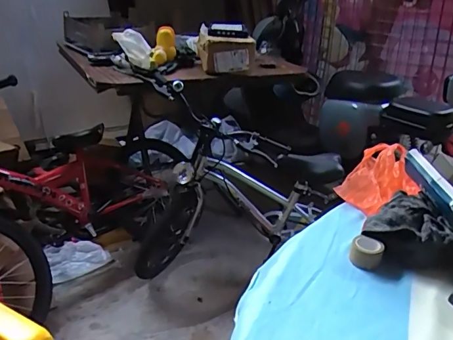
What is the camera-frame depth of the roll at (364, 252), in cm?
51.9
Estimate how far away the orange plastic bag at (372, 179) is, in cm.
66.4
